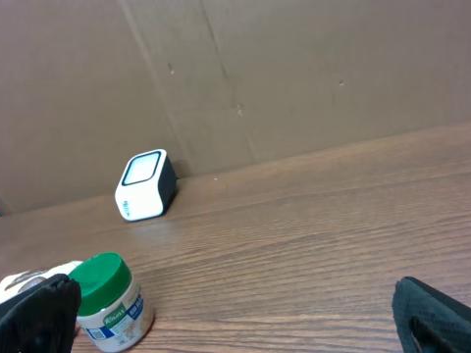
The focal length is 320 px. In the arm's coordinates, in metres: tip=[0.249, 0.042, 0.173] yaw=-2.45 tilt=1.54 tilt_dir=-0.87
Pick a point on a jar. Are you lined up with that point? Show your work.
Jar: at (115, 314)
Where the gripper would land if lowered vertically: below the image
Offset right in the image ≈ -0.174 m
Offset up in the image ≈ 0.146 m
Image right, in the arm's axes = (cos(yaw), sin(yaw)) = (cos(-2.45), sin(-2.45)) = (-0.770, -0.638)
Image up, in the arm's axes = (-sin(yaw), cos(yaw)) = (0.638, -0.770)
Move = offset right * image right + offset up * image up = -0.174 * (-0.770, -0.638) + 0.146 * (0.638, -0.770) = (0.227, -0.001) m
Goal = tip + move = (0.249, 0.042) + (0.227, -0.001) = (0.476, 0.041) m
Length of the move = sqrt(0.227^2 + (-0.001)^2) = 0.227 m
Lined up (within 0.02 m)? 0.227 >= 0.02, so no
